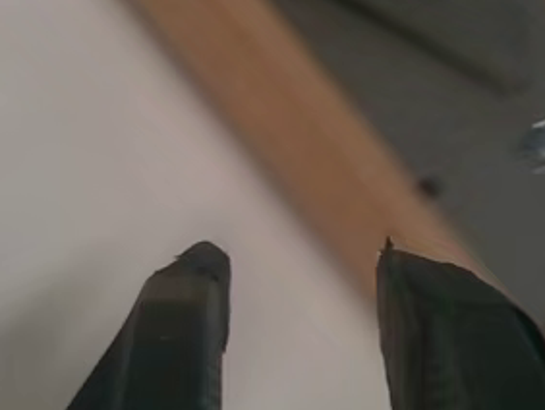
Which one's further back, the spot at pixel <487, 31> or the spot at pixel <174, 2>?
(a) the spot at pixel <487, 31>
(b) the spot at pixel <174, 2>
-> a
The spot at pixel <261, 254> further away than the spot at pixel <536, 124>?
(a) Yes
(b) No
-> b
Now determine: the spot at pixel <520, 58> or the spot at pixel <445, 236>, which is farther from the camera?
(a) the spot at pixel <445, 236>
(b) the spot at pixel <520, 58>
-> b
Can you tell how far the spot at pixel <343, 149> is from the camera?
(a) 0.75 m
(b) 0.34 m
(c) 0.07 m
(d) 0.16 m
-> d
